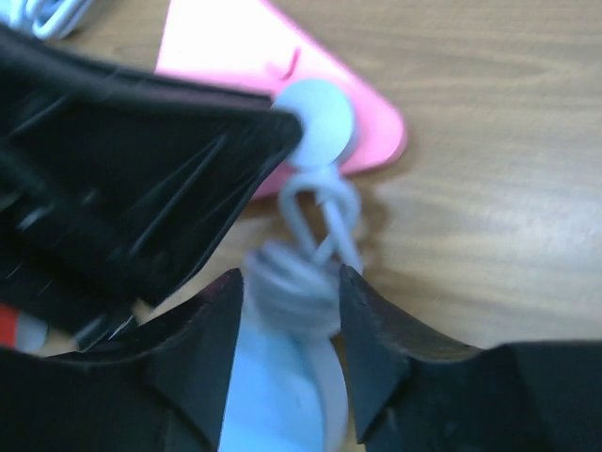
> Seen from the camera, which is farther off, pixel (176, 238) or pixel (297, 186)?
Pixel (297, 186).
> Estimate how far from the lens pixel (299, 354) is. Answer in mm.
Approximately 168 millimetres.
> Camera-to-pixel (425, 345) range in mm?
Approximately 75 millimetres.
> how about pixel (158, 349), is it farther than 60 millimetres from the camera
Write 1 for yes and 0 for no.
1
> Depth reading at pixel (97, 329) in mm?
Approximately 115 millimetres.
